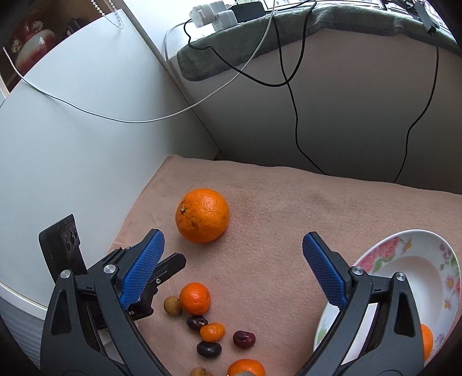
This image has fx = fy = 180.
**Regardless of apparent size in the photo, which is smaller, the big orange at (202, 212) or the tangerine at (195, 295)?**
The tangerine

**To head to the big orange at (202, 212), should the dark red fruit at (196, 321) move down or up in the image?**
Up

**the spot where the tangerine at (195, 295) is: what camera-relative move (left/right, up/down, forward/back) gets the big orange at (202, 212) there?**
0.2 inches left, then 3.5 inches down, then 1.6 inches back

